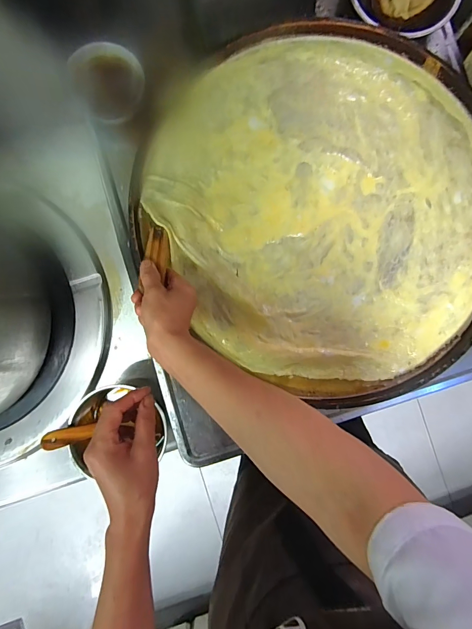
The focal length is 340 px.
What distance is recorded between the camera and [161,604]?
1.079 m

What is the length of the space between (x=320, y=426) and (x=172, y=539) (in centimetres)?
110.8

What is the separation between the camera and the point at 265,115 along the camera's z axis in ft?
1.558

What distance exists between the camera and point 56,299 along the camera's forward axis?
0.659 metres

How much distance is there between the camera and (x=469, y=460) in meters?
1.293

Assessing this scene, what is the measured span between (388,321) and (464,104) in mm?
341

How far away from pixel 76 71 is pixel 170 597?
1350 mm

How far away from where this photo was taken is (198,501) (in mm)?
1212

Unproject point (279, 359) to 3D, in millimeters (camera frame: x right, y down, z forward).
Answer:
(60, 59, 469)

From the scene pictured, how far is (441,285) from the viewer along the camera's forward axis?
1.587 ft

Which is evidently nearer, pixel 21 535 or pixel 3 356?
pixel 3 356

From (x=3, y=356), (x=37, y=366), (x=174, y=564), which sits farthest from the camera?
(x=174, y=564)

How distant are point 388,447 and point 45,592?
1.319m

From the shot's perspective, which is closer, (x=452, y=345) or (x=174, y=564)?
(x=452, y=345)

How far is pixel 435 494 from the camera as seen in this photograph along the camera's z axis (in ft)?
4.257

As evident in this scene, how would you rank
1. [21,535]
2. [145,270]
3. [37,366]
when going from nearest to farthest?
[145,270] < [37,366] < [21,535]

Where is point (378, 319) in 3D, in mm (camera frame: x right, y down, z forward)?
(202, 5, 479)

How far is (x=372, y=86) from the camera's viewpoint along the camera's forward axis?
48.0cm

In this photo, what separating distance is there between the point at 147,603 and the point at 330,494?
8.38 inches

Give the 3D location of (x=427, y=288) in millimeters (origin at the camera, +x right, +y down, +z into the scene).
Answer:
(276, -39, 481)

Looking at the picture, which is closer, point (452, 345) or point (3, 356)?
point (452, 345)

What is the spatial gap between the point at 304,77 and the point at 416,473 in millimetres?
1384

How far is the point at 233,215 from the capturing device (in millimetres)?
477
